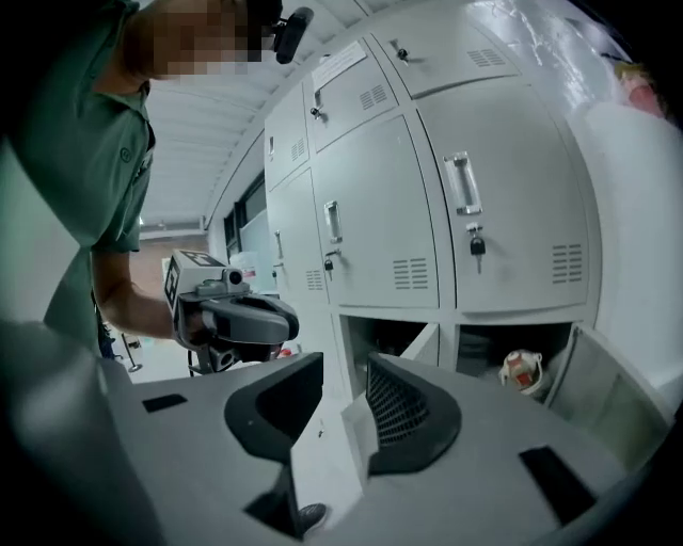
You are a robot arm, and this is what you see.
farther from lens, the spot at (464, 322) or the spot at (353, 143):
The spot at (353, 143).
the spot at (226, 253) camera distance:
3.396 meters.
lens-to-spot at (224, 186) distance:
2.213 meters.
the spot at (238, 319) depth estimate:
0.129 meters.
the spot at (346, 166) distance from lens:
0.353 meters.
